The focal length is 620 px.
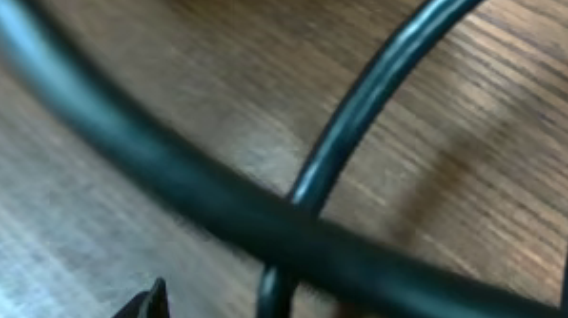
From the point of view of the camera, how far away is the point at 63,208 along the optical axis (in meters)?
0.13

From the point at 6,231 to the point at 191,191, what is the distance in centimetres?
9.8

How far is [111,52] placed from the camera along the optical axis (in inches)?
5.33

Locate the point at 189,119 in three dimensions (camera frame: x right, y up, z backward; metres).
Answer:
(-0.019, 0.008, -0.127)

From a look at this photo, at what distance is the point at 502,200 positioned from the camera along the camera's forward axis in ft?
0.35

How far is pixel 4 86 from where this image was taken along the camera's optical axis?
0.464 ft

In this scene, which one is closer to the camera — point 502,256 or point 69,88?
point 69,88

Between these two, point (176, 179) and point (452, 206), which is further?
point (452, 206)

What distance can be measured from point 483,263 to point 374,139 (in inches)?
1.13

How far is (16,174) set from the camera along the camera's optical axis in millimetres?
136

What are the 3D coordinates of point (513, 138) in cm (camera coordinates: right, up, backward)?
(4.1, 0.4, -10.9)

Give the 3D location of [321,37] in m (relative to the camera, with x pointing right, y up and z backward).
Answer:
(0.007, 0.025, -0.123)

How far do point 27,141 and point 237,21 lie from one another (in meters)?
0.05

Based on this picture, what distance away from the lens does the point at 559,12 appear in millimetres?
111

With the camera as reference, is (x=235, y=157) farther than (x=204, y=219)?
Yes

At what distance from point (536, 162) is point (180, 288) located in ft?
0.23

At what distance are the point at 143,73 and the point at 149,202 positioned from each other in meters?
0.03

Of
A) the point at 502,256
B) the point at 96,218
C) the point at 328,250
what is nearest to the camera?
the point at 328,250

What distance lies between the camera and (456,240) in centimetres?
10.9

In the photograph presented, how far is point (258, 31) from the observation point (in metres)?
0.13

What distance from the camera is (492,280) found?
106mm

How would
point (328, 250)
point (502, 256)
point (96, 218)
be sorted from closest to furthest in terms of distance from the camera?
1. point (328, 250)
2. point (502, 256)
3. point (96, 218)

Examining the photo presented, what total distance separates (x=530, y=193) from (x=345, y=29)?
0.05 m
